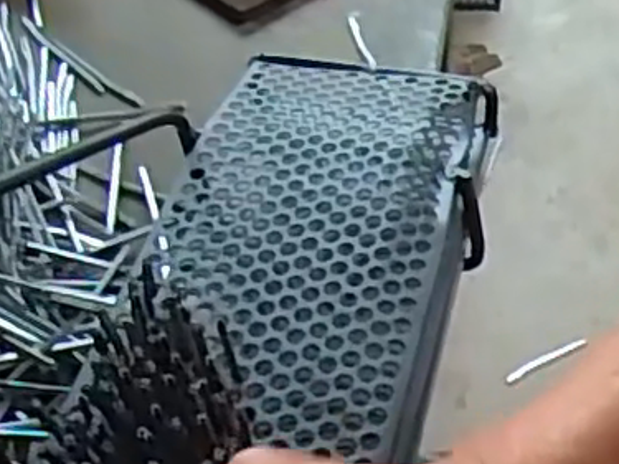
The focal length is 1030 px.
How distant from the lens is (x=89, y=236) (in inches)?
24.41

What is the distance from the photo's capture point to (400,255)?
481 millimetres

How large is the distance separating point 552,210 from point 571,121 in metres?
0.155

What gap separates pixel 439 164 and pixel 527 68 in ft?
3.102

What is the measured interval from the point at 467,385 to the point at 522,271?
177 mm

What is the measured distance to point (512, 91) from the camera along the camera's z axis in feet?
4.572

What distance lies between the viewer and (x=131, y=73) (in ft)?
2.321

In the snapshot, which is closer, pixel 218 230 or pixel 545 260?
pixel 218 230

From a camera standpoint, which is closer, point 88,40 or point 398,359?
point 398,359

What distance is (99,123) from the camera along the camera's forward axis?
0.677 m

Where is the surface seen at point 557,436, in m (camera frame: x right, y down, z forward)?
(0.074, 0.061, 0.307)

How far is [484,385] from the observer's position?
1.114 metres

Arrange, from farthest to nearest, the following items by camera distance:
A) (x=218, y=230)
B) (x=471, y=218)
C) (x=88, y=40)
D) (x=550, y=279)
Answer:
(x=550, y=279)
(x=88, y=40)
(x=471, y=218)
(x=218, y=230)

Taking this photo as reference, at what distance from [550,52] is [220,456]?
1166 mm

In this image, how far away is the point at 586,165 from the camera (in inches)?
51.58

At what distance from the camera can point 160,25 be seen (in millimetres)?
733

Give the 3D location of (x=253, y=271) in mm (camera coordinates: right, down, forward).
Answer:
(-26, 18, 482)

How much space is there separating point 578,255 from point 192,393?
0.909 meters

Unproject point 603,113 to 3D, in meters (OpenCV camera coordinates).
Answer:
(0.396, -0.160, 1.363)

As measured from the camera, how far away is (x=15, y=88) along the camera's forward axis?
708 millimetres

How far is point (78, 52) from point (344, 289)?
341mm

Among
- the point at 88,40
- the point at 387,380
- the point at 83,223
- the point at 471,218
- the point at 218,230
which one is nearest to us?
the point at 387,380

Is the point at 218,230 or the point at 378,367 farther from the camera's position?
the point at 218,230
